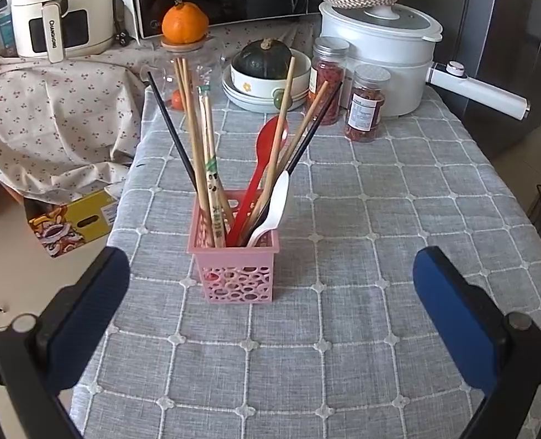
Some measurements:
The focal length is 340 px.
Quick one: depth of point 305,344?
[1] 16.9 centimetres
[2] 4.6 centimetres
[3] 8.8 centimetres
[4] 32.4 centimetres

4

i need the depth for point 53,89
[1] 29.4 centimetres
[2] 16.2 centimetres
[3] 8.9 centimetres
[4] 53.2 centimetres

4

What is the Euclidean distance between point 496,156 and point 305,344?
[1] 104.5 centimetres
[2] 40.5 centimetres
[3] 65.1 centimetres
[4] 167.9 centimetres

1

Point 228,348 or point 51,295, which one's closer?
[1] point 228,348
[2] point 51,295

1

distance from camera to point 496,156?
[1] 175.4 centimetres
[2] 97.9 centimetres

2

